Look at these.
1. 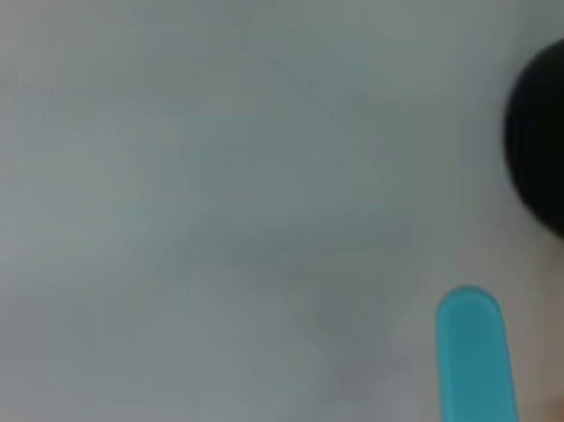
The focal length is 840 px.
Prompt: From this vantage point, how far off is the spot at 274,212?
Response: around 26.8 cm

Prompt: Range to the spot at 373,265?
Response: around 27.6 cm

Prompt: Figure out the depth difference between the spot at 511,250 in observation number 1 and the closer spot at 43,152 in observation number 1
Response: around 4.4 cm

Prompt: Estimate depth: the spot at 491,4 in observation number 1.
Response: around 29.7 cm

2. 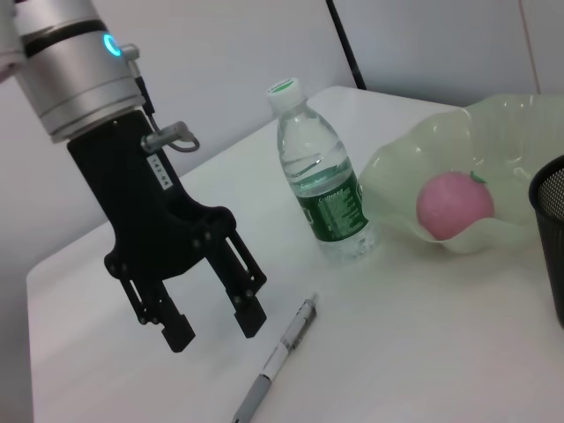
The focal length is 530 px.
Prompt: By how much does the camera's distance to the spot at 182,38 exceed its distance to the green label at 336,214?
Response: around 33.3 cm

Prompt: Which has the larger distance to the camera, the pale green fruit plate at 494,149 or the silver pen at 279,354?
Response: the pale green fruit plate

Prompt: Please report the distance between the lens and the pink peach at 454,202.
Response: around 43.4 cm

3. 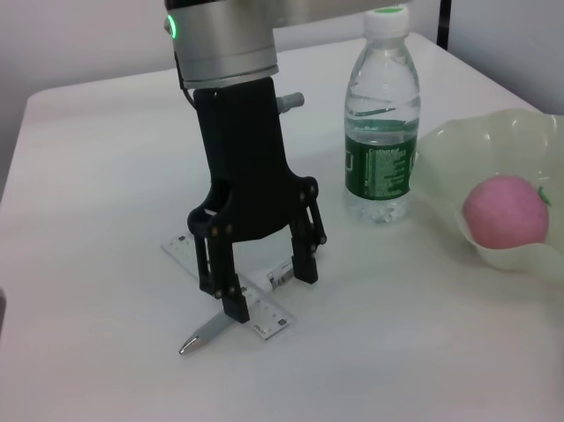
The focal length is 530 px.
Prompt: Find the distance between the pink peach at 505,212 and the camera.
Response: around 38.8 cm

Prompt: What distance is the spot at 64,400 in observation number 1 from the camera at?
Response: around 24.5 cm

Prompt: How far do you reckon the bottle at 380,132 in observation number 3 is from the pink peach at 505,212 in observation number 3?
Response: around 10.9 cm

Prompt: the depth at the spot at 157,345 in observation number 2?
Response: around 52.8 cm

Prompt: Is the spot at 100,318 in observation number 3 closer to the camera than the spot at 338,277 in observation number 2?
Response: yep

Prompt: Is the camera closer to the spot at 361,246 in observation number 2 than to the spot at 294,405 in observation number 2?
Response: nope

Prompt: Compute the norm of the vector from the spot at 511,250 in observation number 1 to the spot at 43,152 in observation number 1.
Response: around 15.9 cm

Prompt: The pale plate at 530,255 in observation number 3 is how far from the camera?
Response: around 36.0 cm

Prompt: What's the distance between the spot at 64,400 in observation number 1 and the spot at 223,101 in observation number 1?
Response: around 10.2 cm

